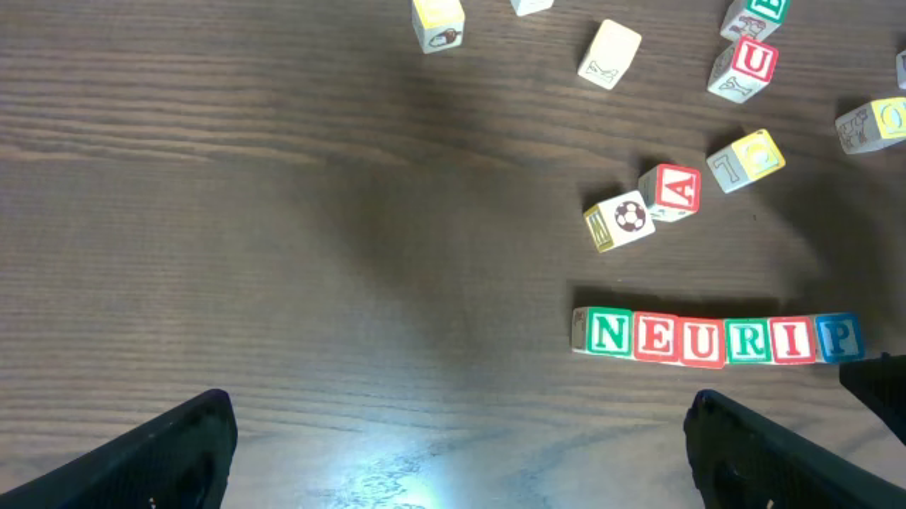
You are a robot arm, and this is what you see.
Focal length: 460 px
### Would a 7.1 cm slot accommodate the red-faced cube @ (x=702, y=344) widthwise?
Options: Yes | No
Yes

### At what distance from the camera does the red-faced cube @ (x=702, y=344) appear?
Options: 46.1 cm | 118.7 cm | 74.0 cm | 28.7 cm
28.7 cm

